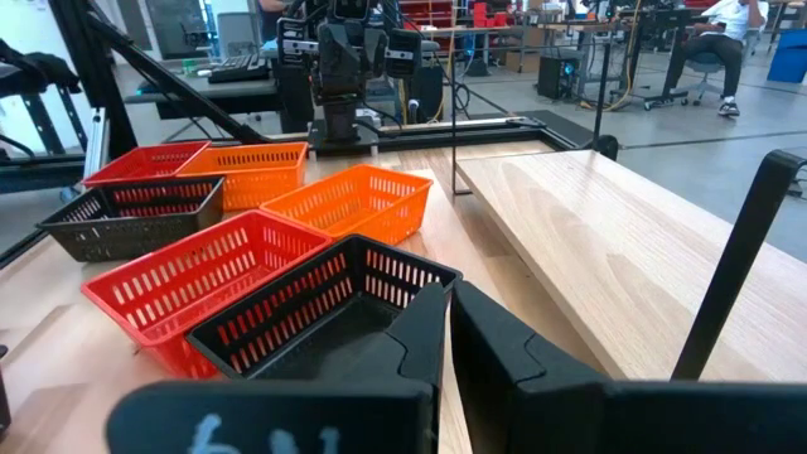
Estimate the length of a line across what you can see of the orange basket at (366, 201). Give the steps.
Real size ≈ 16.7 cm
Edges: (282, 195), (424, 209)
Size in the image = √((424 - 282)² + (209 - 195)²) = 143 px
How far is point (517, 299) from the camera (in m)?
0.382
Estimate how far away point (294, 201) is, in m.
0.478
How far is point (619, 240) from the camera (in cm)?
38.9
